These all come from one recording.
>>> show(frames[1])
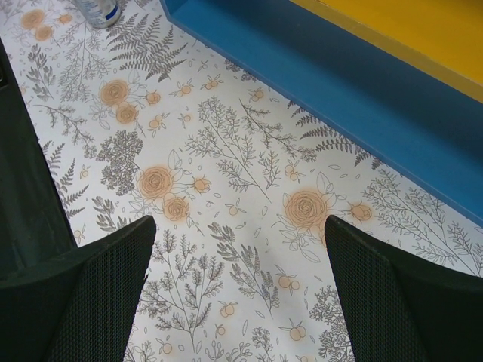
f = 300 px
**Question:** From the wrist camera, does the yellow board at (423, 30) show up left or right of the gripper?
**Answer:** right

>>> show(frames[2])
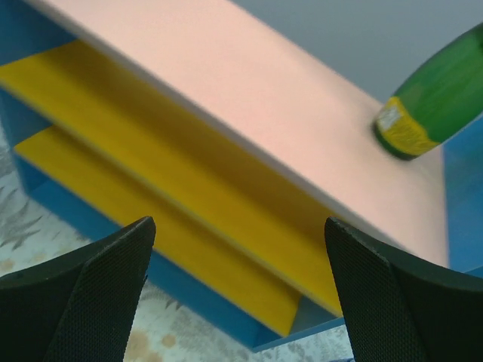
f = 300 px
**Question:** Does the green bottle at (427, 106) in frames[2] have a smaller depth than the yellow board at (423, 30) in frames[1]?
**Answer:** No.

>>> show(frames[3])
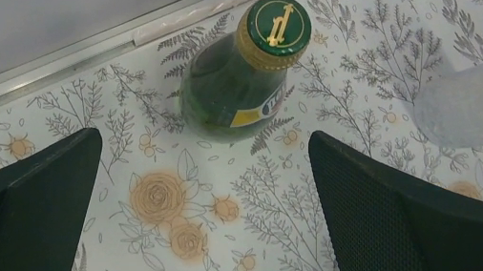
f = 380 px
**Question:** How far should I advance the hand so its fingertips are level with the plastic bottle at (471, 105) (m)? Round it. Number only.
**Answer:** 0.09

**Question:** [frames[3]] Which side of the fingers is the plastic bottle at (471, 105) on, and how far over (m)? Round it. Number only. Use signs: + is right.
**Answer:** 0.20

